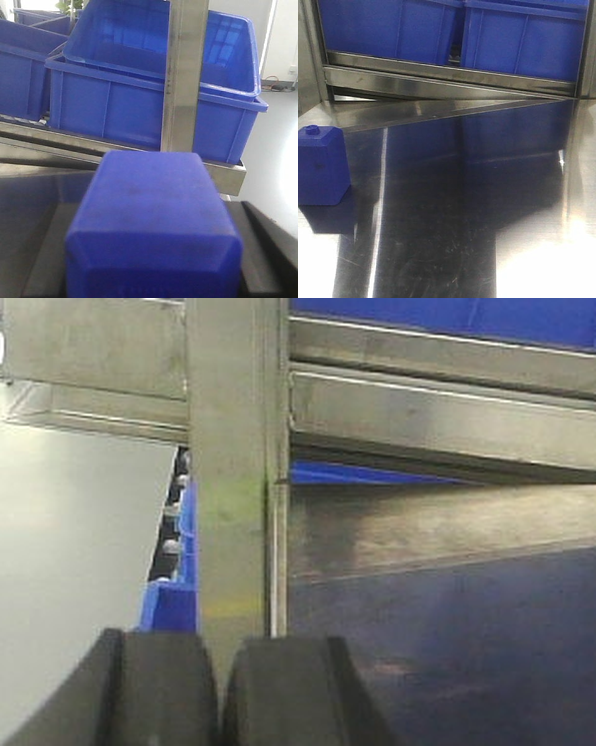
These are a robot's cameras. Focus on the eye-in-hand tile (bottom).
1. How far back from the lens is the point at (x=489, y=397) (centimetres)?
The point at (x=489, y=397) sits about 62.8 cm away.
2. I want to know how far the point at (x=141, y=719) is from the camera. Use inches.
Estimated at 3.9 in.
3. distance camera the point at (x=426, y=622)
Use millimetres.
I'd estimate 452 mm.
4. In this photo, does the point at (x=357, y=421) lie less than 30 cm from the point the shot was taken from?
No.
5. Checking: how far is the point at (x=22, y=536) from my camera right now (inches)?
91.3 in or so.
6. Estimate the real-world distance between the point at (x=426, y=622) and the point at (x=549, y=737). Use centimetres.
Best guess: 9.1 cm.
